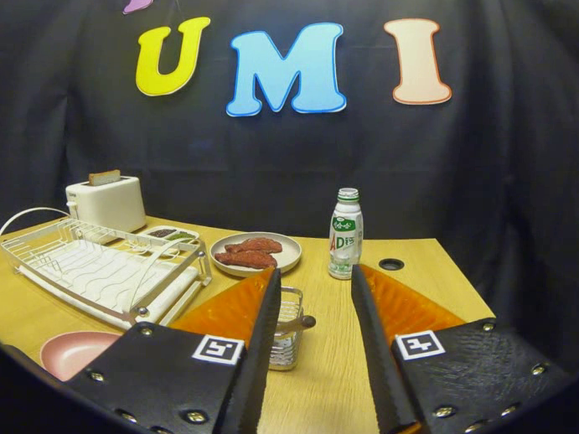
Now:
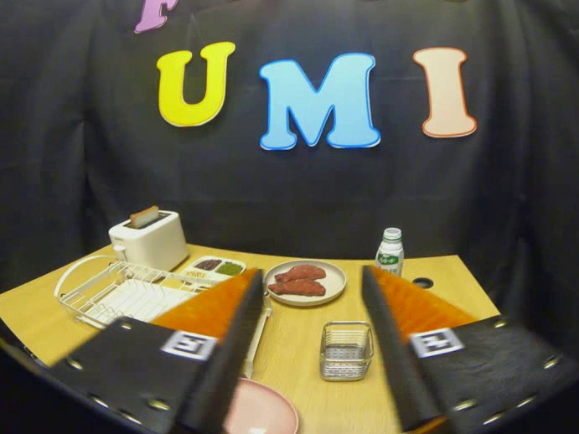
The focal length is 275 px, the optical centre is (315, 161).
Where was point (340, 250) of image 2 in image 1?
[303, 225]
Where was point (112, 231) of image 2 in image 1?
[68, 188]
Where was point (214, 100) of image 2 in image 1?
[185, 69]
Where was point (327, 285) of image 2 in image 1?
[279, 258]
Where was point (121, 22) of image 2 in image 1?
[112, 5]
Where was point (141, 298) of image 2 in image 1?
[86, 256]
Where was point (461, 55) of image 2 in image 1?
[433, 26]
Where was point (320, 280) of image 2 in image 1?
[274, 253]
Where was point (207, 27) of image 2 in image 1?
[188, 5]
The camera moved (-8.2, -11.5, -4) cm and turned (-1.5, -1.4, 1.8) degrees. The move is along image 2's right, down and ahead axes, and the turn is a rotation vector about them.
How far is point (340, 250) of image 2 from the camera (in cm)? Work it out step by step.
Match in image 1: (303, 225)
Lens distortion: too large to triangulate
Estimated depth ≈ 75.6 cm
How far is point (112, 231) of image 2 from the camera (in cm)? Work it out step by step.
Match in image 1: (68, 188)
Lens distortion: too large to triangulate
Estimated depth ≈ 51.5 cm
